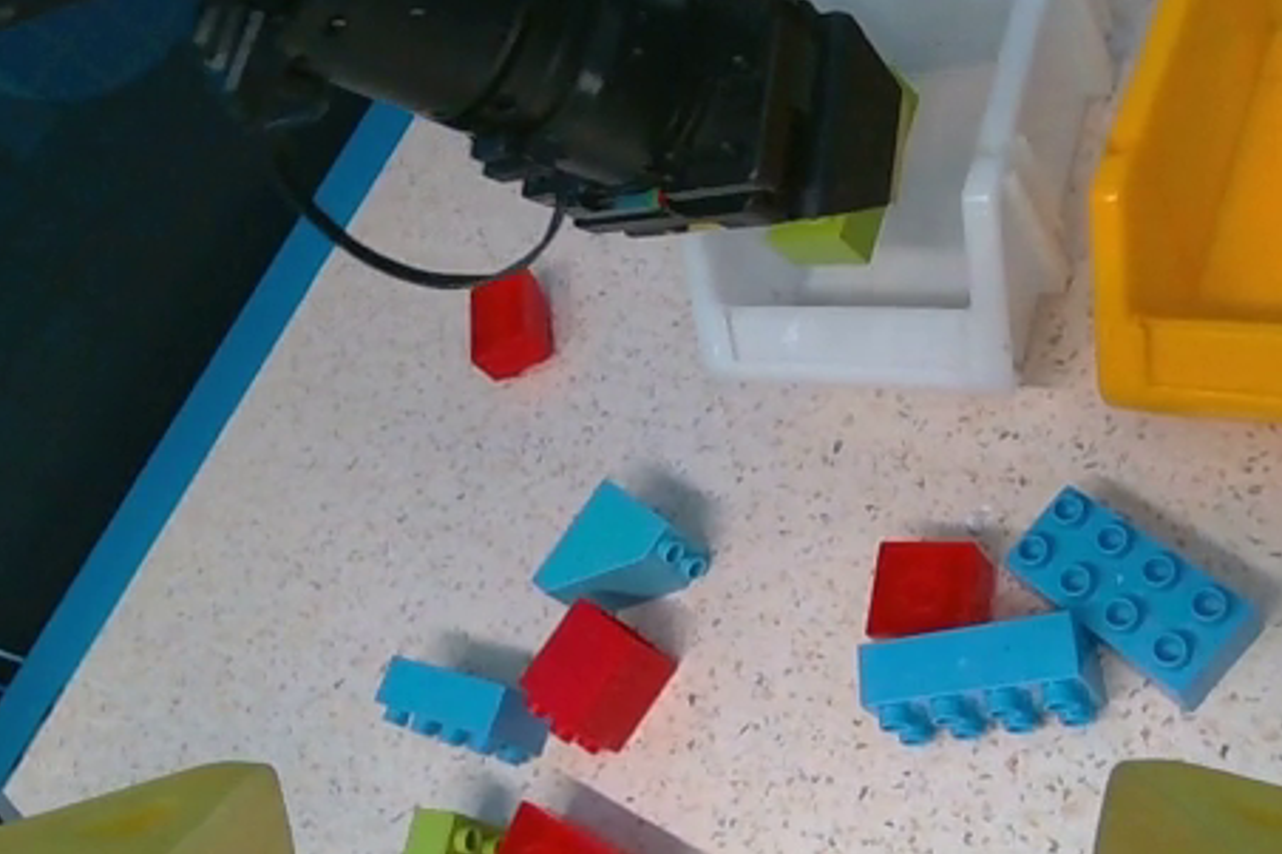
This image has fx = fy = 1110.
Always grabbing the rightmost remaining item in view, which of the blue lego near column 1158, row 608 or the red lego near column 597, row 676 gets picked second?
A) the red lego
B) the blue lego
A
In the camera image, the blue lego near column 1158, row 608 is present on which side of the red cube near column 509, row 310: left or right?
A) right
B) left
A
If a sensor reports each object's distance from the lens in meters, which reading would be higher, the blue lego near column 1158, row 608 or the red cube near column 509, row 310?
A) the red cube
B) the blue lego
A
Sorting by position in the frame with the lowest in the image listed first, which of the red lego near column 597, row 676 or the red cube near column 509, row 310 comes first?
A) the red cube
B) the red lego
B
